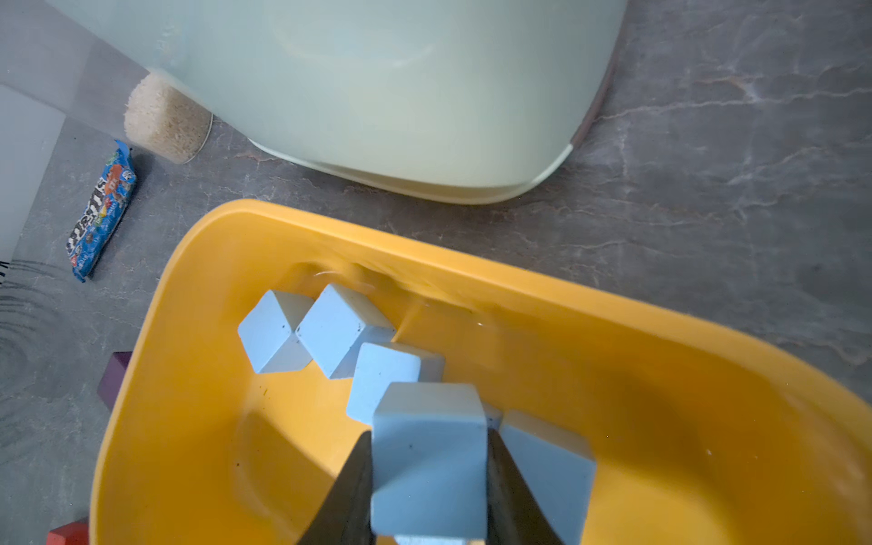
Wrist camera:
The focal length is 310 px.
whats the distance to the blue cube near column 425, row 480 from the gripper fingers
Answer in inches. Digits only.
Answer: 0.6
